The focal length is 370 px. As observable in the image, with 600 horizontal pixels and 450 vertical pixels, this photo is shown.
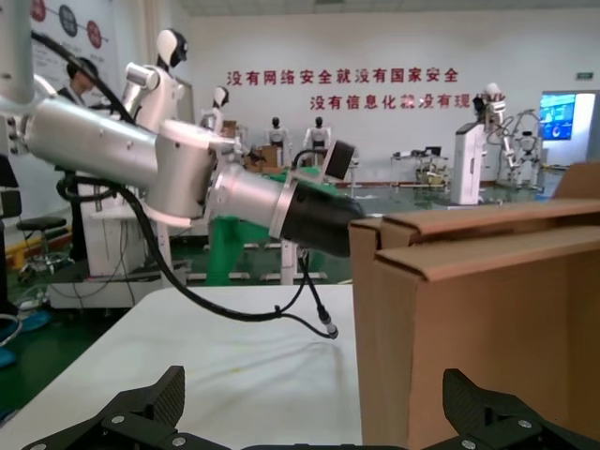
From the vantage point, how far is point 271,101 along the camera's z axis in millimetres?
5701

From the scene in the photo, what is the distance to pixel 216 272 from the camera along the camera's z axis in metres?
1.703

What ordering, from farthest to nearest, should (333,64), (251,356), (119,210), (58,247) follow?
(333,64) → (58,247) → (119,210) → (251,356)

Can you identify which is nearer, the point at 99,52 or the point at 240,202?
the point at 240,202

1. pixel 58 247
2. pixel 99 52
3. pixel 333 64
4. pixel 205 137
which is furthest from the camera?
pixel 333 64

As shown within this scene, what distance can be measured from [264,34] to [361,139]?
84.62 inches

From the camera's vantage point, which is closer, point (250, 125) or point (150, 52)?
point (150, 52)

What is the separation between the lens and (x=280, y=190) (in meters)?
0.444

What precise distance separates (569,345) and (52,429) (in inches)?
22.16

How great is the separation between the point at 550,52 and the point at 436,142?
80.27 inches

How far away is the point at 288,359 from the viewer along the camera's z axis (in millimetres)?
554

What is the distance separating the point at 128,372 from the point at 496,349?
1.583 feet

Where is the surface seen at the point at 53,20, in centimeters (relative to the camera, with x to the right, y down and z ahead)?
(-232.7, -194.2, 340.7)

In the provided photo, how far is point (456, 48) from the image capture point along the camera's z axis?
5412 mm

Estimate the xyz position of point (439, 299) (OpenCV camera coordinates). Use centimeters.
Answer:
(11.3, 6.0, 30.1)

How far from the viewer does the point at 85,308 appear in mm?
2240

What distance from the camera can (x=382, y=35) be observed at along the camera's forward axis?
5421 millimetres

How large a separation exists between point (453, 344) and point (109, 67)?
16.412 ft

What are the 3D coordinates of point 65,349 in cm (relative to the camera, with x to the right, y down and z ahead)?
(-126.2, 65.1, 193.7)

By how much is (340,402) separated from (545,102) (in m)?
6.480

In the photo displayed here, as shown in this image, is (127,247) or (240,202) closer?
(240,202)

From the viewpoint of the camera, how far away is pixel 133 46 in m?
4.668

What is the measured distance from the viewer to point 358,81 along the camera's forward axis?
556.6cm
